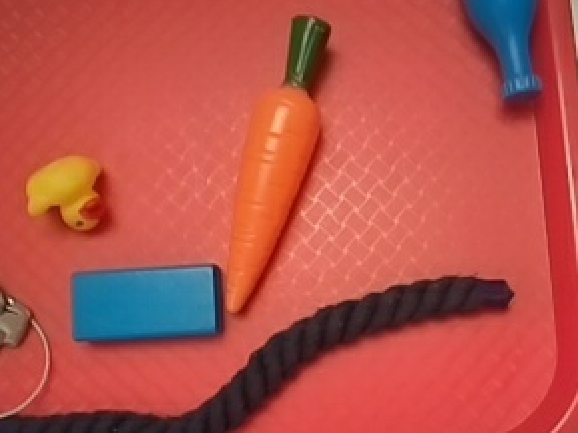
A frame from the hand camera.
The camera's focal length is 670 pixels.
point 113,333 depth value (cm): 27.9
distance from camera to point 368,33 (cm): 30.5
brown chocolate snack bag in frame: no
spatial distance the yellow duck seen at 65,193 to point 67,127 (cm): 4.6
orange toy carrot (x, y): 271,167
